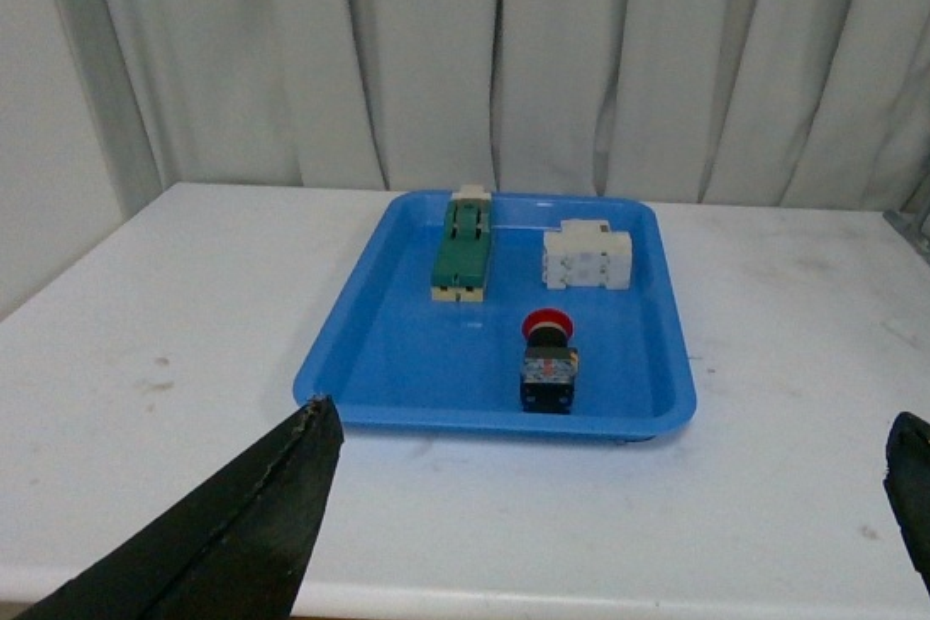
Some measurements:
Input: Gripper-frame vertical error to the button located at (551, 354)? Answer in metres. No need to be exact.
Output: 0.22 down
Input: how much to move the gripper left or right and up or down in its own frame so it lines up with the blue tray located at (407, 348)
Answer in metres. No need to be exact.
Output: 0.11 left, 0.25 down
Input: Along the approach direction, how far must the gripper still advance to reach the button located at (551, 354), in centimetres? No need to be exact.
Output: 29
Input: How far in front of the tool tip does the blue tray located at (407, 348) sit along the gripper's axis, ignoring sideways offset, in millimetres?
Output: 350
